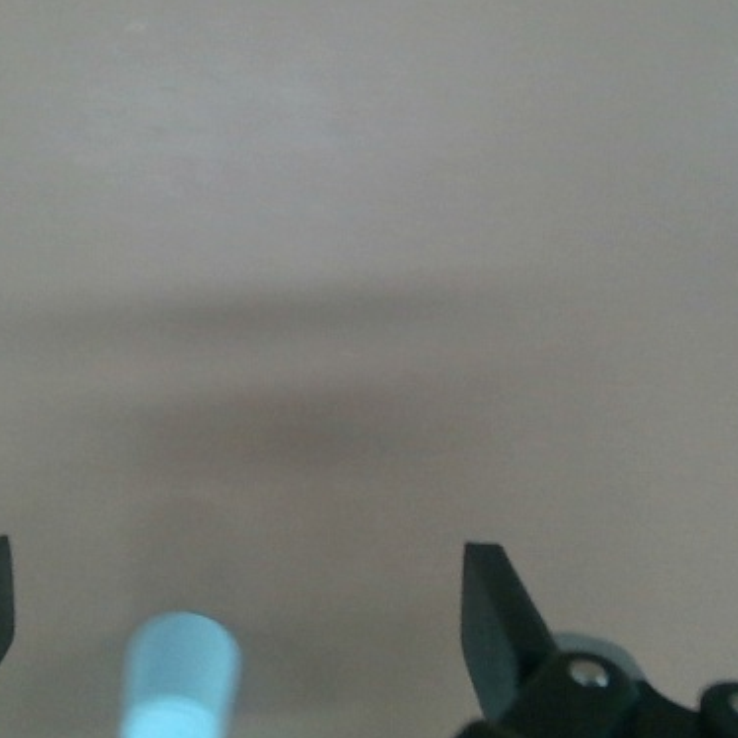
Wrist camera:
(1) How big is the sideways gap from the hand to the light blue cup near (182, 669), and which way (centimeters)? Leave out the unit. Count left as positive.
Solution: 5.9
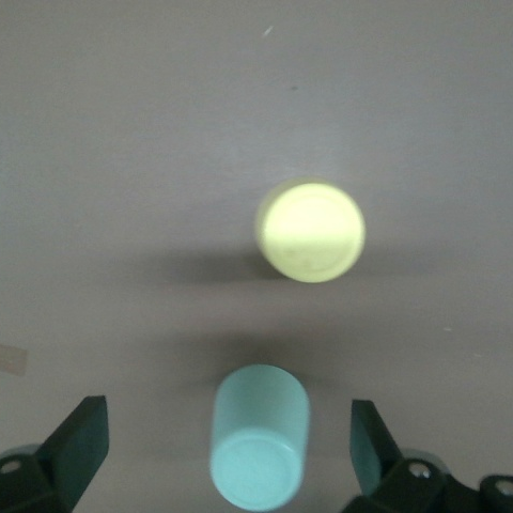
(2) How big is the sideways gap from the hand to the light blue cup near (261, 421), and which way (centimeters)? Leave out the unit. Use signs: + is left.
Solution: -1.2
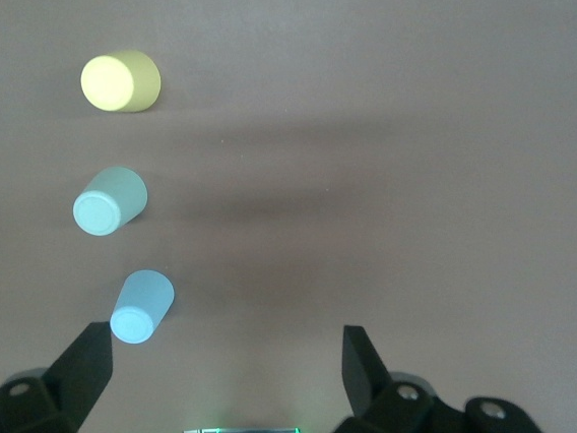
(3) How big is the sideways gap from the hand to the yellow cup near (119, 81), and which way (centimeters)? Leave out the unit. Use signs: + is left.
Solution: 13.1
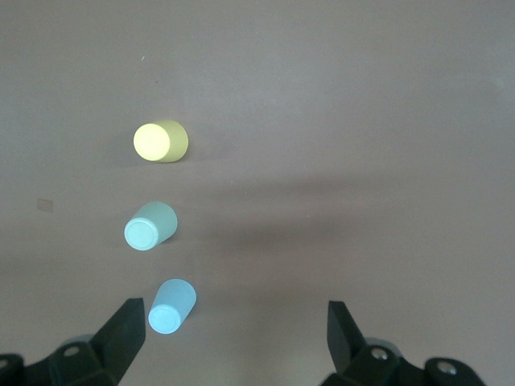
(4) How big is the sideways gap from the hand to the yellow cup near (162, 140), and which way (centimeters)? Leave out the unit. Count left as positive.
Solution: 13.5
